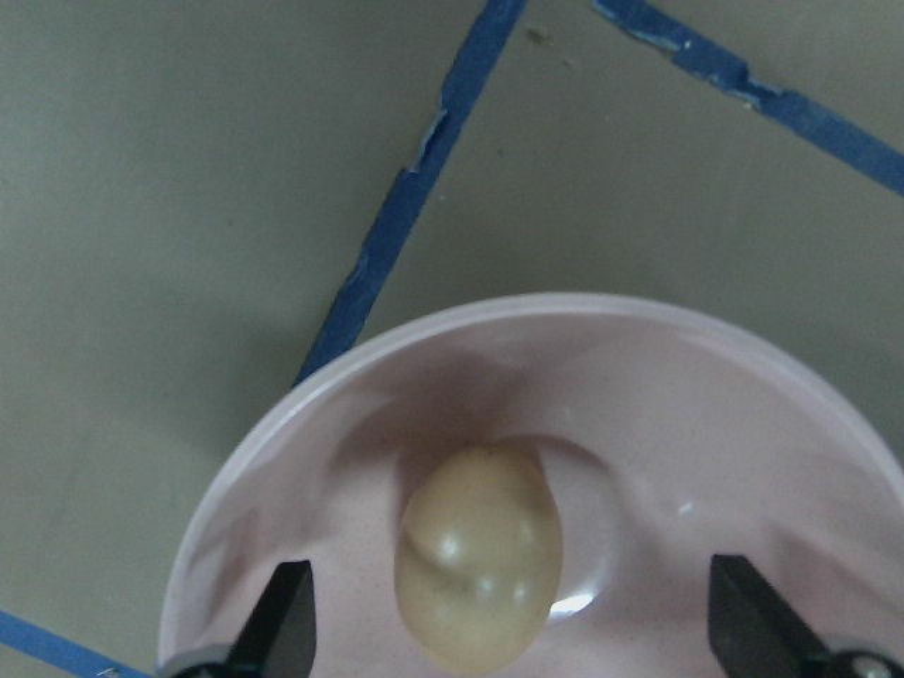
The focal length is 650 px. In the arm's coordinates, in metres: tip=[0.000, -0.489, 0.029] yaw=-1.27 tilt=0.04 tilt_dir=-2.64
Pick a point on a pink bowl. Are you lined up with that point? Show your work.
Pink bowl: at (688, 444)
Spot straight below the gripper: (506, 575)
Gap right in the picture ≈ 0.047 m
Gap up in the picture ≈ 0.030 m
Picture right, in the arm's axes = (cos(yaw), sin(yaw)) = (cos(-1.27), sin(-1.27)) = (0.296, -0.955)
Picture up, in the arm's axes = (-sin(yaw), cos(yaw)) = (0.955, 0.296)
Move = gap right * picture right + gap up * picture up = 0.047 * (0.296, -0.955) + 0.030 * (0.955, 0.296) = (0.043, -0.036) m
Target = tip + move = (0.000, -0.489) + (0.043, -0.036) = (0.043, -0.525) m
Distance to move = sqrt(0.043^2 + (-0.036)^2) = 0.056 m
Lined up (within 0.02 m)? 0.056 >= 0.02, so no
